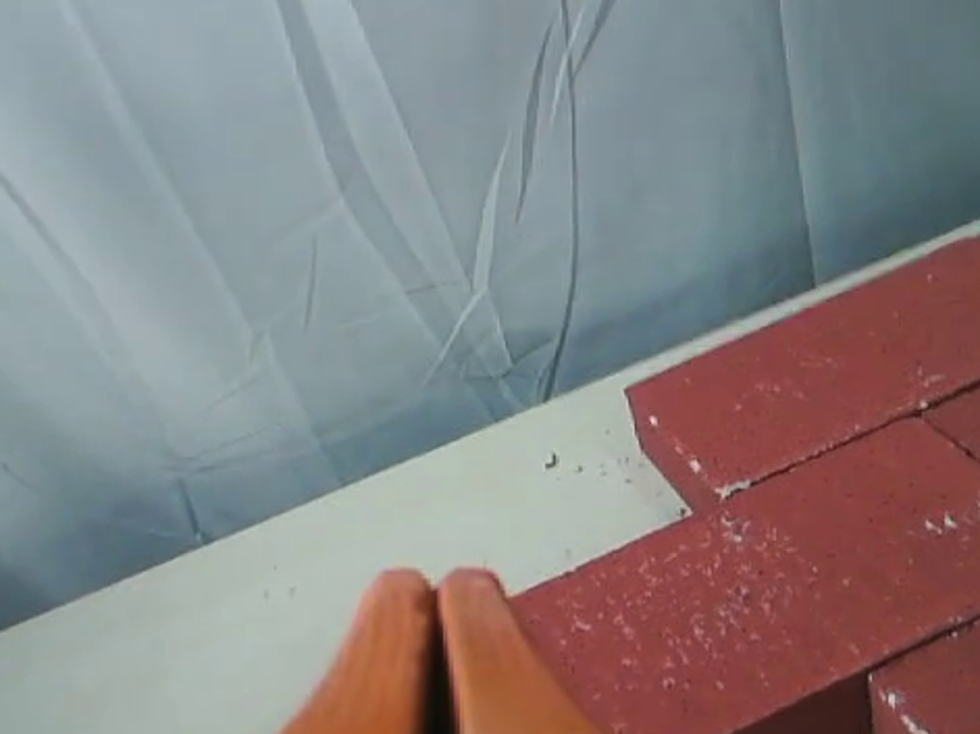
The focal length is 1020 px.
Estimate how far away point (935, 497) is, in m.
0.482
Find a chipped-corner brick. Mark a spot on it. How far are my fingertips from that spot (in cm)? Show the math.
Where the fingertips would meet: pixel (437, 651), depth: about 12.0 cm
Chipped-corner brick: pixel (739, 633), depth: about 45.6 cm
Ahead = object depth - fingertip depth = 45.6 - 12.0 = 33.6 cm
Right of the fingertips: about 13.8 cm
Down from the fingertips: about 8.1 cm
Distance = sqrt(ahead^2 + right^2 + down^2) = sqrt(33.6^2 + 13.8^2 + 8.1^2) = 37.2 cm
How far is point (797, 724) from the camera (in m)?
0.428
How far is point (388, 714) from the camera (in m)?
0.085
